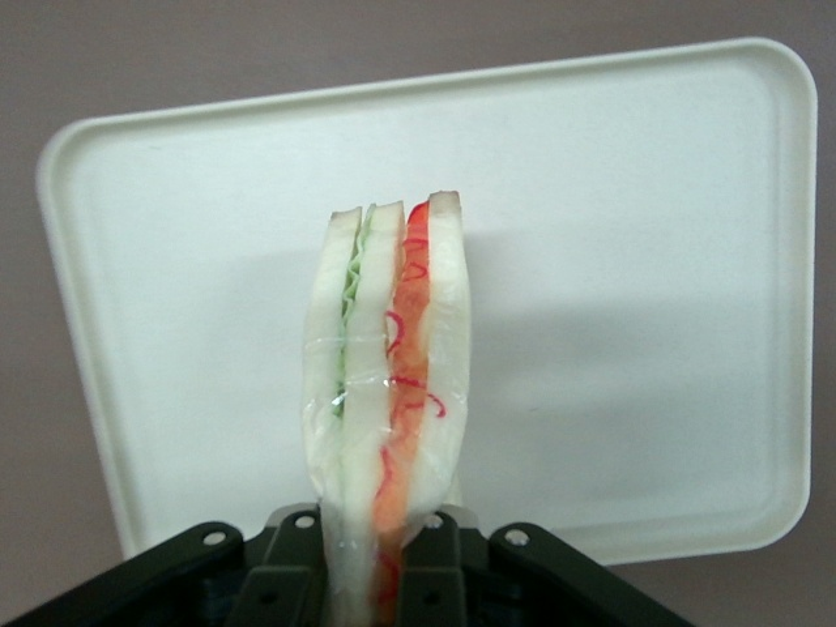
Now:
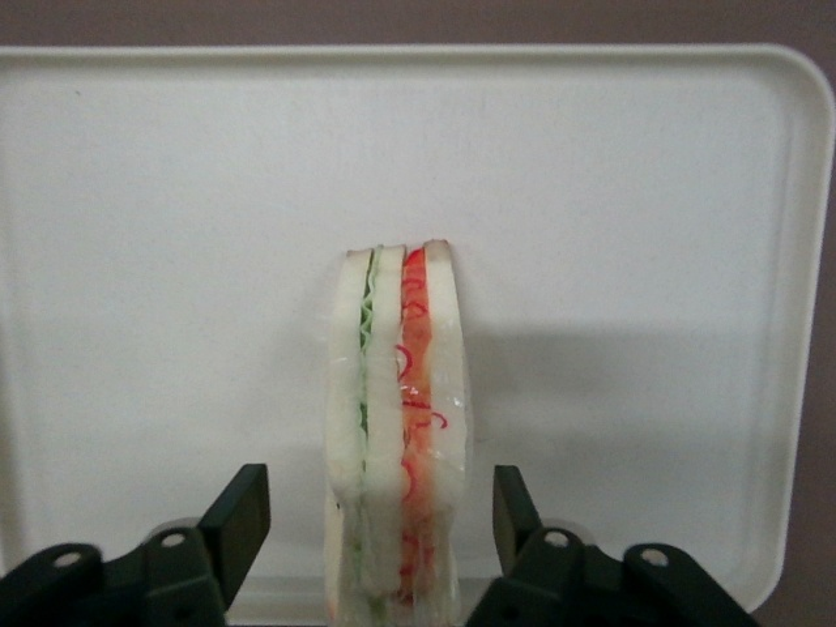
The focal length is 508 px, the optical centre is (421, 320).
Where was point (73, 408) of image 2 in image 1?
[177, 419]
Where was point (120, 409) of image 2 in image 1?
[217, 416]
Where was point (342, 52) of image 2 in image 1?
[380, 87]
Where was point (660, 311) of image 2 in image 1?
[678, 279]
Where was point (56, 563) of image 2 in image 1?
on the gripper
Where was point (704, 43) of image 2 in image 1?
[694, 42]
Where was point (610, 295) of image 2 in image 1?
[633, 270]
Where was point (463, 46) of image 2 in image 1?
[483, 69]
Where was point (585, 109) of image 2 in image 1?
[595, 110]
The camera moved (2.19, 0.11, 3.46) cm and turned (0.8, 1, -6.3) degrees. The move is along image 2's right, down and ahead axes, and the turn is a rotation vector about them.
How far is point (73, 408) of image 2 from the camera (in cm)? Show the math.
In image 1: (177, 419)
Lens distortion: small
Corrected for the turn = (177, 419) rotated by (-0.8, -1, 6.3) degrees = (155, 399)
Parallax in x = 155 - 73 = 82 px
Pixels from centre = 155 - 421 = -266 px
Depth = (focal length * move right - pixels from centre * move ahead) / parallax = (508 * 2.19 - (-266) * 3.46) / 82 = (1112.52 - (-920.36)) / 82 = 2032.88 / 82 = 24.8 cm
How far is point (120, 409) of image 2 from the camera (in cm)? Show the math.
In image 1: (217, 416)
Lens distortion: small
Corrected for the turn = (217, 416) rotated by (-0.8, -1, 6.3) degrees = (196, 400)
Parallax in x = 196 - 120 = 76 px
Pixels from centre = 196 - 421 = -225 px
Depth = (focal length * move right - pixels from centre * move ahead) / parallax = (508 * 2.19 - (-225) * 3.46) / 76 = (1112.52 - (-778.5)) / 76 = 1891.02 / 76 = 24.9 cm
